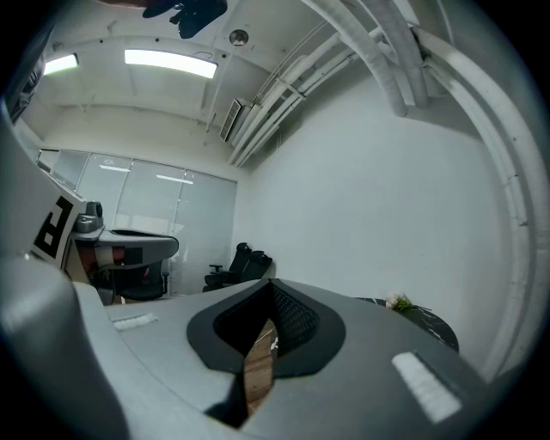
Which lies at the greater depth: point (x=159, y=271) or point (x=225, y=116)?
point (x=225, y=116)
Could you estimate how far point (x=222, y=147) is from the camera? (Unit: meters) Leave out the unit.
2.32
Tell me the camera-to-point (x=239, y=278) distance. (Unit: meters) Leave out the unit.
1.68
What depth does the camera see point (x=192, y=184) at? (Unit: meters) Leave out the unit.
1.97
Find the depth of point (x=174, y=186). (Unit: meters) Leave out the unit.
1.80
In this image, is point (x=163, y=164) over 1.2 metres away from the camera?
Yes.
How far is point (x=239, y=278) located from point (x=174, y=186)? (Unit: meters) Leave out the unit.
1.76
